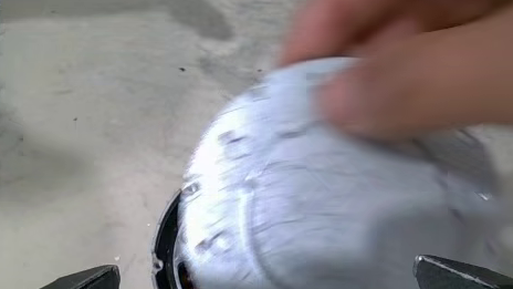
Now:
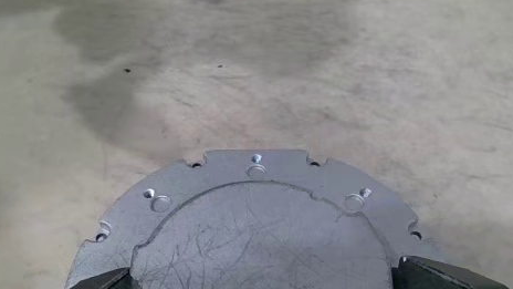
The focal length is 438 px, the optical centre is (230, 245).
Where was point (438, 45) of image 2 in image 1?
hidden
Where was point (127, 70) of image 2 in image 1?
[182, 69]
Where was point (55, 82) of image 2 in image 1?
[123, 75]
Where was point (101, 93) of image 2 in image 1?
[161, 87]
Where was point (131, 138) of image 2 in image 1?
[185, 126]
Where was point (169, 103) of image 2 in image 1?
[217, 98]
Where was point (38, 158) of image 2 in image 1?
[111, 137]
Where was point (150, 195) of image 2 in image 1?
moved
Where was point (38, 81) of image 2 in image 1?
[109, 73]
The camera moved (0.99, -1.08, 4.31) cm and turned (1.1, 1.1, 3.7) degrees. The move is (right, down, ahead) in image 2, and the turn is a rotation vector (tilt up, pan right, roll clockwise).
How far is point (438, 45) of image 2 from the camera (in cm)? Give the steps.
Match in image 1: hidden, so can't triangulate
Estimated depth: about 19.6 cm
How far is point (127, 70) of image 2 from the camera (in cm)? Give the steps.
Match in image 1: (182, 69)
Lens distortion: small
Corrected for the turn = (182, 69) rotated by (-1.1, -1.1, -3.7) degrees = (163, 82)
Shift in x = 163 - 127 = 36 px
Pixels from centre = 163 - 230 = -67 px
Depth = (focal length * move right - pixels from centre * move ahead) / shift = (438 * 0.99 - (-67) * 4.31) / 36 = (433.62 - (-288.77)) / 36 = 722.39 / 36 = 20.1 cm
